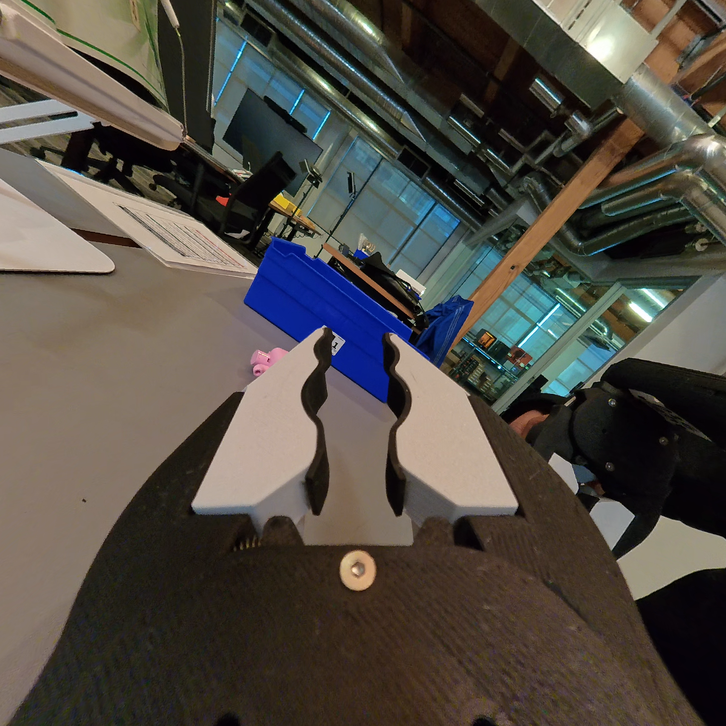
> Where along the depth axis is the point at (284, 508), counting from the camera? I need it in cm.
6.6 cm, roughly.
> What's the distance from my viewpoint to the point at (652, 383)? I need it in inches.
Depth: 7.3 in.
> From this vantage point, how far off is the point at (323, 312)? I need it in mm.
I'd say 438 mm.
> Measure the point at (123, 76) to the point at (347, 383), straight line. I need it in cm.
36.1 cm or so.
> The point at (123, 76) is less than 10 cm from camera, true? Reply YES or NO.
NO
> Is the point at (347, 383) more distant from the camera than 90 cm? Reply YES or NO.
NO
